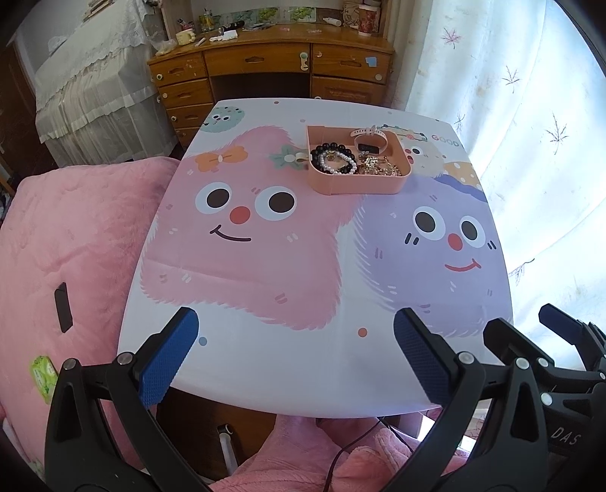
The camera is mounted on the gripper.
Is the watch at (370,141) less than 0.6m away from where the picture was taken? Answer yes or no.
Yes.
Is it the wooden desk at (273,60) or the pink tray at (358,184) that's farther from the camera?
The wooden desk.
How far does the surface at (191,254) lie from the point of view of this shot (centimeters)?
About 33.6cm.
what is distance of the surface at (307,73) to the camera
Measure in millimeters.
About 885mm.
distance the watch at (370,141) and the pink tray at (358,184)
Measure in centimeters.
About 13.7cm.
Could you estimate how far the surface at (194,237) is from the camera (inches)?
About 13.8in.
